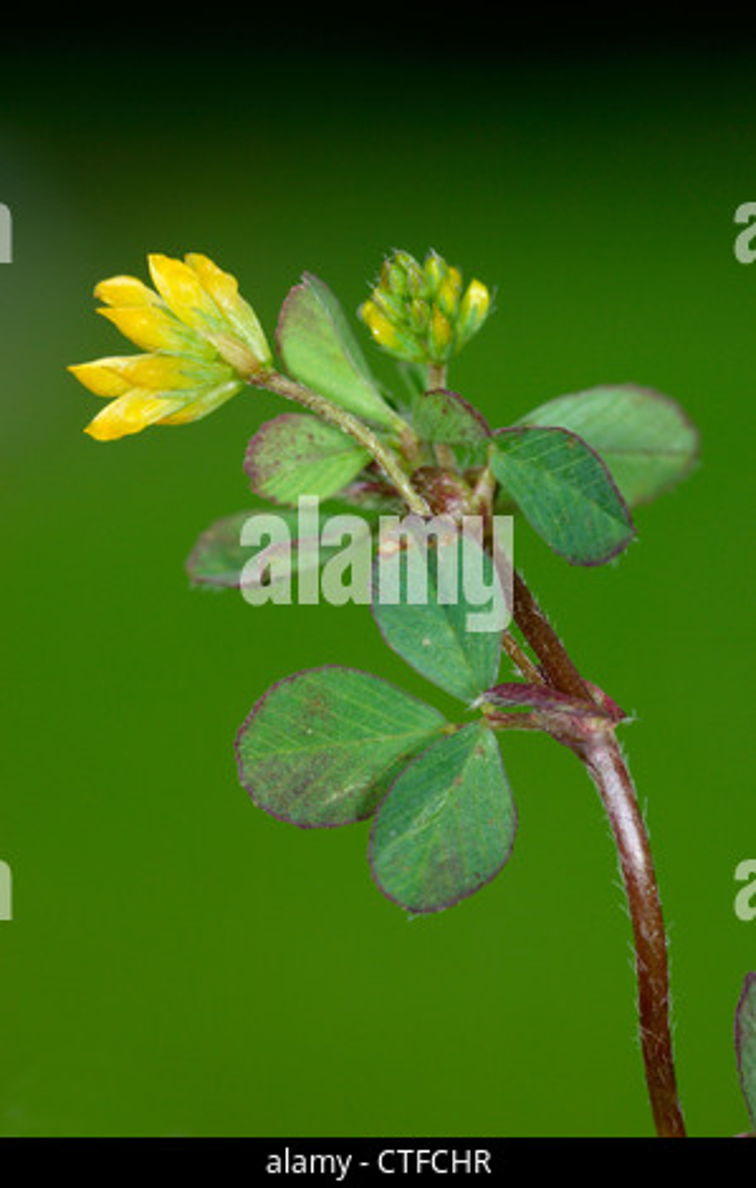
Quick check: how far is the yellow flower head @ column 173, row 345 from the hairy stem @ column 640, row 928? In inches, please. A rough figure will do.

~1 inch

